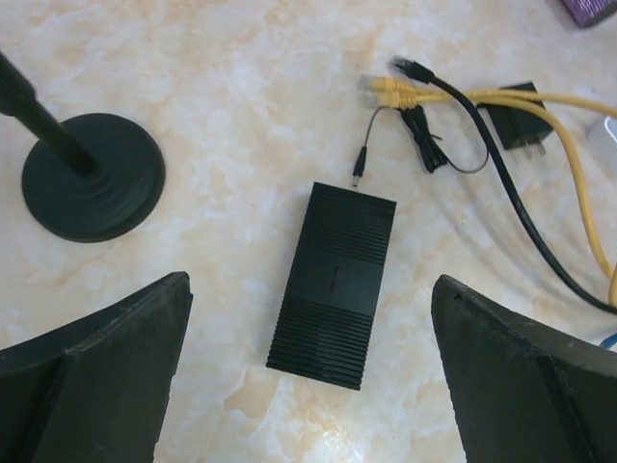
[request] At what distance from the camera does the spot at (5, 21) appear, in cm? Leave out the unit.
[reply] 38.3
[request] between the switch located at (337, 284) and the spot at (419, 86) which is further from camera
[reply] spot at (419, 86)
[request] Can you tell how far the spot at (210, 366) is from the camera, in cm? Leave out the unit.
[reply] 30.0
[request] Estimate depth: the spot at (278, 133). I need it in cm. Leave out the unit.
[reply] 35.9
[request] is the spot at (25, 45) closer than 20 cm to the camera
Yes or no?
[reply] no
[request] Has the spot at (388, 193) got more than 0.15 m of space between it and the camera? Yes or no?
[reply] yes
